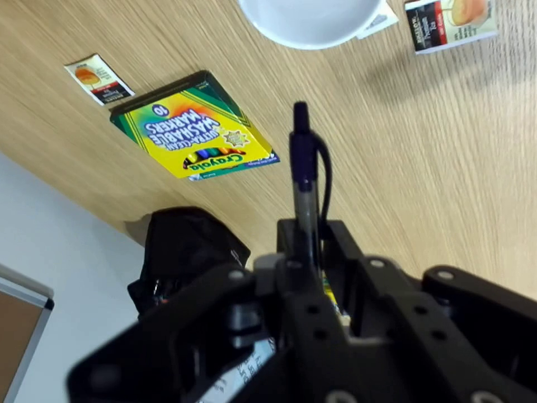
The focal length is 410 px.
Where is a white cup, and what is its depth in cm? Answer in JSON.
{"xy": [305, 24], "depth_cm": 28.6}
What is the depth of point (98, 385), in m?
0.08
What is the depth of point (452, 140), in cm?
46.7
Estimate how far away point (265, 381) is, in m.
0.09
